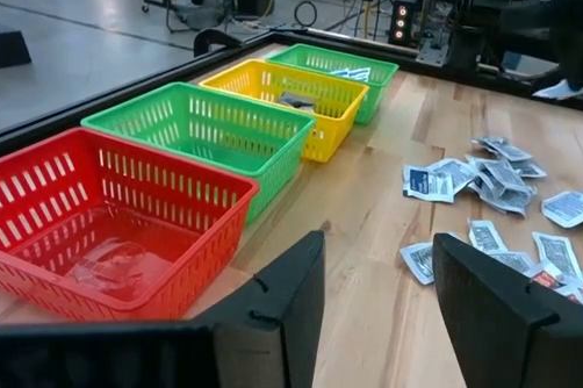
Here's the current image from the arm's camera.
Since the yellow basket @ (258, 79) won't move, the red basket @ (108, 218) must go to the right in the image to meet it.
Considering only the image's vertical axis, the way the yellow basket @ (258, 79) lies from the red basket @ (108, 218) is up.
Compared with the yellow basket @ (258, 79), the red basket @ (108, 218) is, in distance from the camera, closer.
